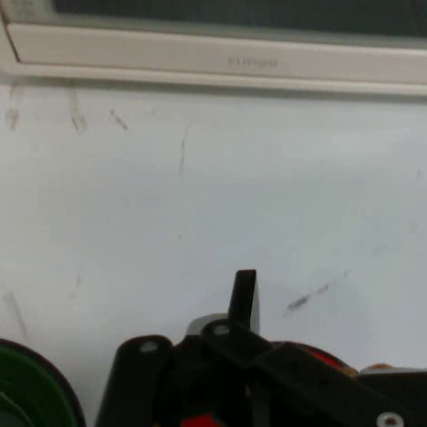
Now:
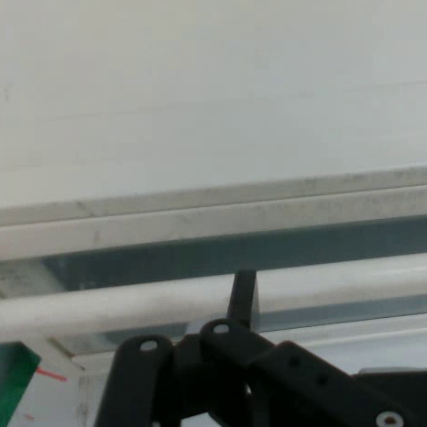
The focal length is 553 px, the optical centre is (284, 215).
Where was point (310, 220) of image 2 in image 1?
out of view
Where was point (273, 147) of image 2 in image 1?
out of view
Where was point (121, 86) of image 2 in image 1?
out of view
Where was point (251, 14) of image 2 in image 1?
out of view
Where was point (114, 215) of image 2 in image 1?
out of view
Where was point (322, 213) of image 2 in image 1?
out of view
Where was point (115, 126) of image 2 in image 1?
out of view
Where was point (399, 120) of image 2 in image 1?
out of view
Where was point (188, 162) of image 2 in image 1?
out of view
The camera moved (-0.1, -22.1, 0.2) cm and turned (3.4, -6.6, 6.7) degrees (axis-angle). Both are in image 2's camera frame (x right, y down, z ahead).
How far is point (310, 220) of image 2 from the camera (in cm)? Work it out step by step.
Same point in image 1: out of view, so can't triangulate
Depth by eye ≈ 30.9 cm
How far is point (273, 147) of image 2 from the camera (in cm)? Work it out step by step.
Same point in image 1: out of view, so can't triangulate
Depth by eye ≈ 29.2 cm
